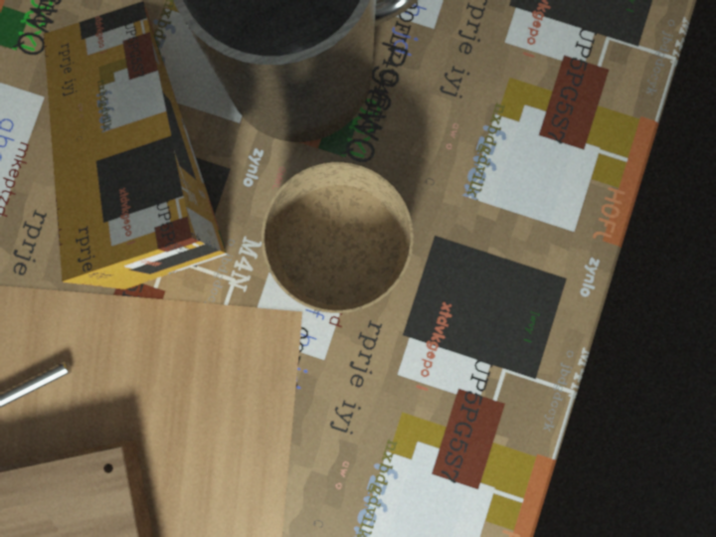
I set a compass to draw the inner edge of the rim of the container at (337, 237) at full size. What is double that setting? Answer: 6.3 centimeters.
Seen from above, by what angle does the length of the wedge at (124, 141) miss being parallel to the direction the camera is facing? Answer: 17 degrees.
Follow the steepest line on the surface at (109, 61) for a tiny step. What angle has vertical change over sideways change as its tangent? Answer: 28 degrees.
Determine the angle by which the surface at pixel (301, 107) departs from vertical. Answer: 0 degrees.
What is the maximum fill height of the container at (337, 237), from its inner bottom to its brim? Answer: 3.1 centimeters.
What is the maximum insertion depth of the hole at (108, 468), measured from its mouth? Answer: 0.5 centimeters.
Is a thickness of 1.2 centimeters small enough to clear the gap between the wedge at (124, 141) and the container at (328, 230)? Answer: Yep.
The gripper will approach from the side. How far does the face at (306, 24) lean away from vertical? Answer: 90 degrees.
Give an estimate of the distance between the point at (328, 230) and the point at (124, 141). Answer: 9.9 centimeters.
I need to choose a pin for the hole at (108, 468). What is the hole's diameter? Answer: 0.4 centimeters.
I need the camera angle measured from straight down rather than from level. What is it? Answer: 4 degrees.
